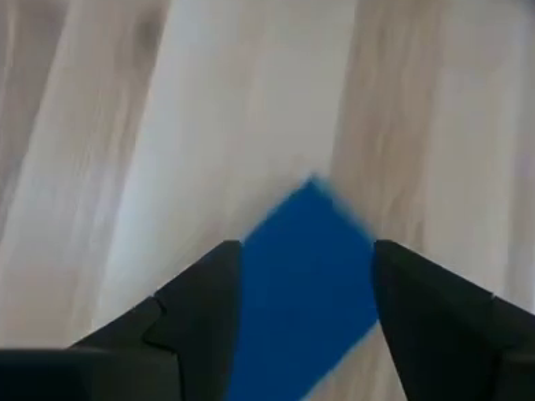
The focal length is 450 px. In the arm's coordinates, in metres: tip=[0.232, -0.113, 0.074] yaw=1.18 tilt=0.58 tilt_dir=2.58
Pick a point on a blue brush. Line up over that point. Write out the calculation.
Blue brush: at (308, 305)
Going straight down, the gripper lands at: (272, 273)
Gap right in the image ≈ 0.015 m
Gap up in the image ≈ -0.013 m
Image right, in the arm's axes = (cos(yaw), sin(yaw)) = (cos(1.18), sin(1.18)) = (0.381, 0.925)
Image up, in the arm's axes = (-sin(yaw), cos(yaw)) = (-0.925, 0.381)
Move = gap right * image right + gap up * image up = 0.015 * (0.381, 0.925) + (-0.013) * (-0.925, 0.381) = (0.018, 0.009) m
New position = tip + move = (0.232, -0.113) + (0.018, 0.009) = (0.250, -0.104) m
Distance to move = sqrt(0.018^2 + 0.009^2) = 0.02012 m
Lined up before moving (within 0.02 m)? 0.02012 >= 0.02, so no
